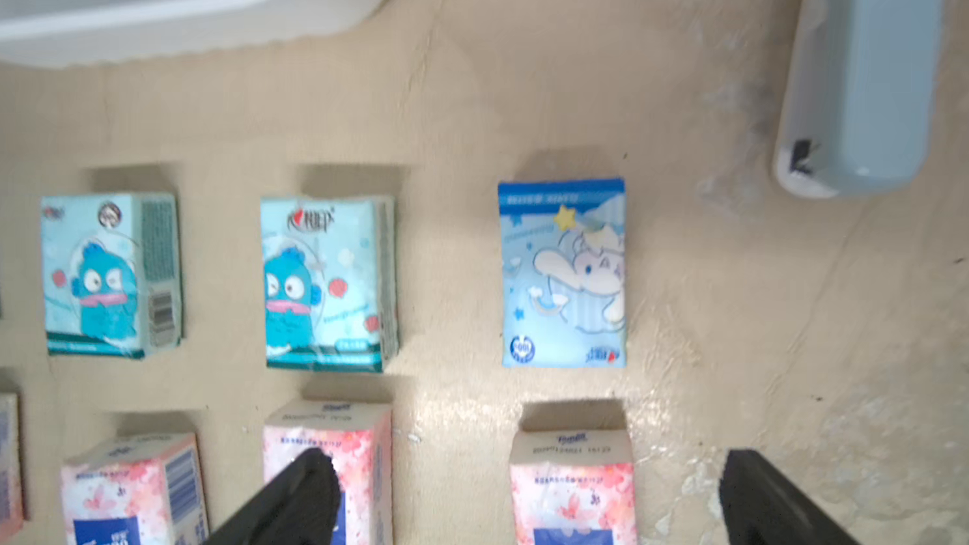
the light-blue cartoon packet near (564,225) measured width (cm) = 5
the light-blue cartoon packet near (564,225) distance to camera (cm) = 18
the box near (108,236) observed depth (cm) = 20
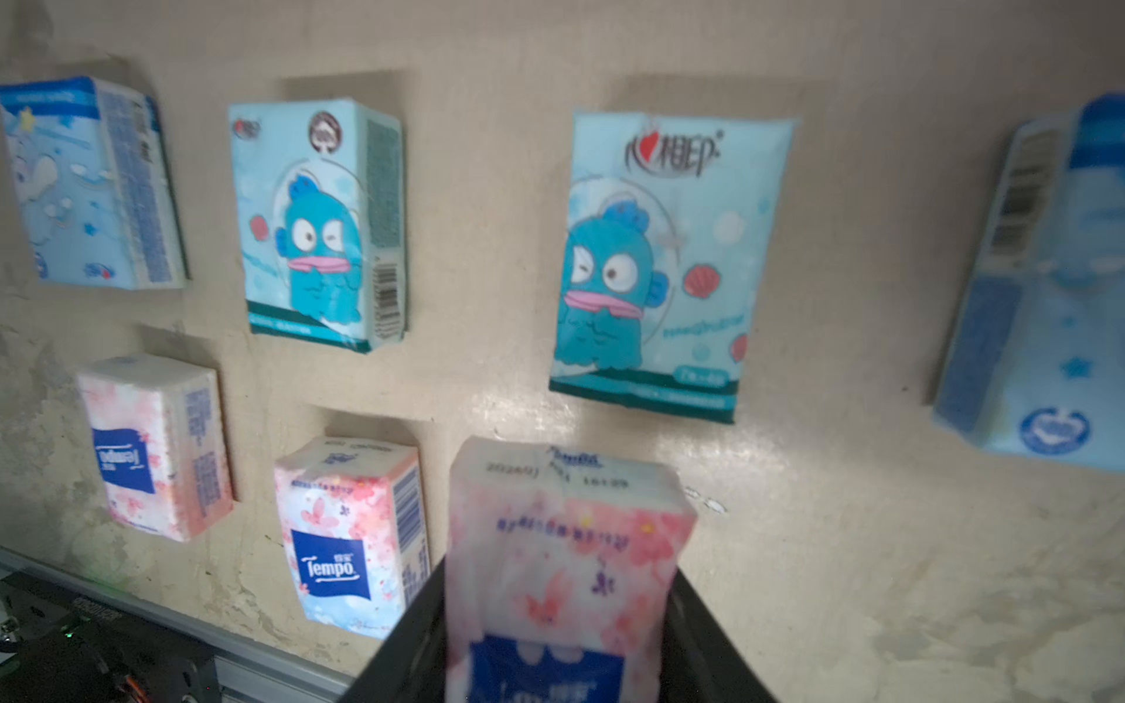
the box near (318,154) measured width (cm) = 5
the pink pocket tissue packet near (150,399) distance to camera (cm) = 17
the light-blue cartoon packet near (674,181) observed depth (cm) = 10
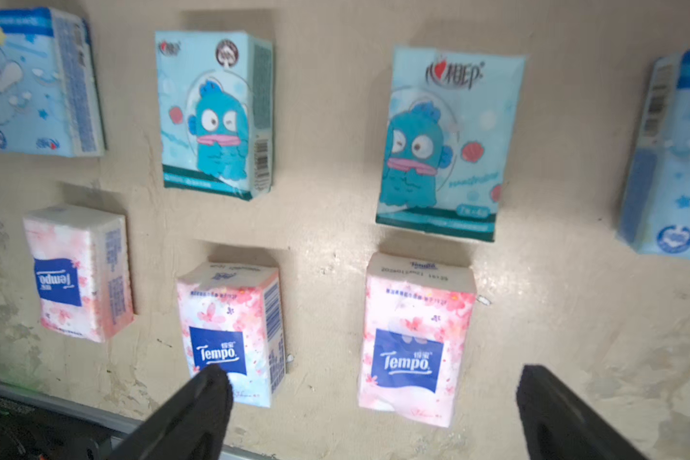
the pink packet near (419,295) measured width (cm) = 5
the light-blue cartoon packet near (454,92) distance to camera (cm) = 13
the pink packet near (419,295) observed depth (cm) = 15
